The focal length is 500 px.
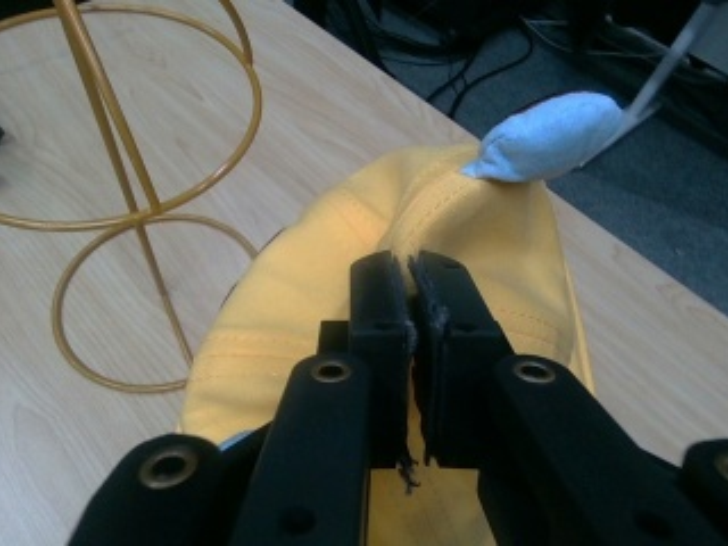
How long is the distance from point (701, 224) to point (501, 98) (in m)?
0.679

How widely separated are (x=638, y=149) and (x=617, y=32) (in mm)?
660

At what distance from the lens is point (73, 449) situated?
313mm

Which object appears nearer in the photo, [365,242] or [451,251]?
[451,251]

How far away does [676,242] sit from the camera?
131.9cm

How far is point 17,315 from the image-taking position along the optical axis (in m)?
0.358

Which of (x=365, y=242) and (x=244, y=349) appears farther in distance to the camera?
(x=365, y=242)

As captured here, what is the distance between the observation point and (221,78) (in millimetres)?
536

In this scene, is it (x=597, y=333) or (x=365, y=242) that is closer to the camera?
(x=365, y=242)

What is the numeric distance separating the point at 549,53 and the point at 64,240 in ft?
5.896

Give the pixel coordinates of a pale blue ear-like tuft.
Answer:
(551, 137)

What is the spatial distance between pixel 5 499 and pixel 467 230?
0.328 metres

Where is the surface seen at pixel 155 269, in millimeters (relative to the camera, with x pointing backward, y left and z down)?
(-349, 148, -2)

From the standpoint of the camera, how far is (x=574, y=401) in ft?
0.215

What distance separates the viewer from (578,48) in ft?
5.193

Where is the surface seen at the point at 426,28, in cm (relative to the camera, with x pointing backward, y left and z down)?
(-171.0, -21.6, -84.7)

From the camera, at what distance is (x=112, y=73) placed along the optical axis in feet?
1.703

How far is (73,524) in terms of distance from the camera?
0.291 meters
